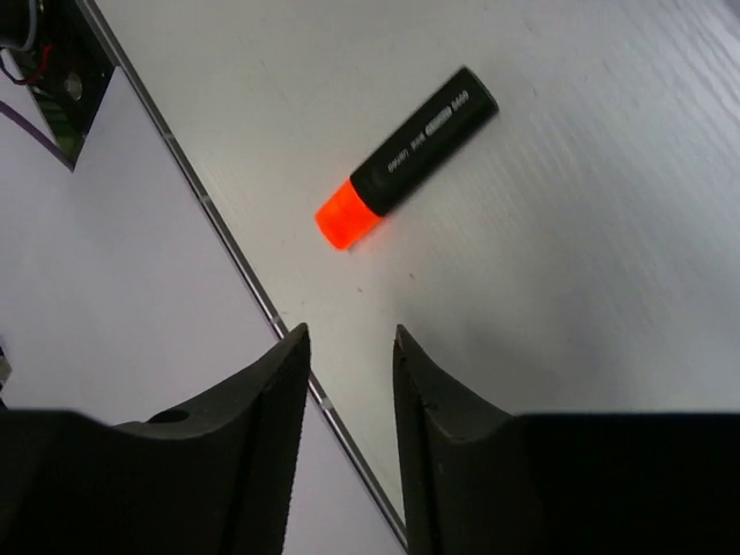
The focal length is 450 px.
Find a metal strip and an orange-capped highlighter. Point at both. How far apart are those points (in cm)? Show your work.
Metal strip: at (338, 430), depth ≈ 29.2 cm
Orange-capped highlighter: at (460, 106), depth ≈ 18.7 cm
Difference in the image plane ≈ 17.8 cm
Depth difference = 29.2 − 18.7 = 10.5 cm
Straight-line distance = √(difference in the image plane² + depth difference²) = √(17.8² + 10.5²) = 20.7 cm
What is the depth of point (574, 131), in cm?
17.7
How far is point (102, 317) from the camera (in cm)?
43.2
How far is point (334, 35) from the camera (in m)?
0.223
